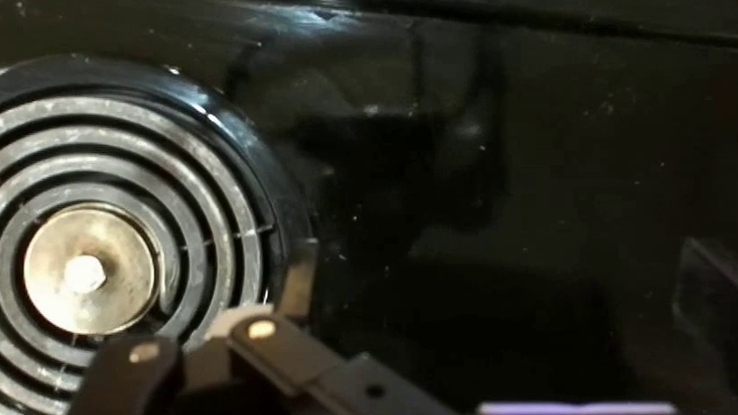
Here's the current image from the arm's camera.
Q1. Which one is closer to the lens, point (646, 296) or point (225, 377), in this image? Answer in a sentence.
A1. Of point (646, 296) and point (225, 377), the one in front from the camera's view is point (225, 377).

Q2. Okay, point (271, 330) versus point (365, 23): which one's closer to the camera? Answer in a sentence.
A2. Of the two, point (271, 330) and point (365, 23), the one nearest the camera is point (271, 330).

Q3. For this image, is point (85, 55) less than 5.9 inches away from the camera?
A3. No.

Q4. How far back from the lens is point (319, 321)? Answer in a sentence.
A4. From the look of it, point (319, 321) is 11.8 inches from the camera.

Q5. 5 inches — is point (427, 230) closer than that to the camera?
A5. No.

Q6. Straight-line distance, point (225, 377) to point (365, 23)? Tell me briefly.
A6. Straight-line distance, point (225, 377) to point (365, 23): 8.2 inches.

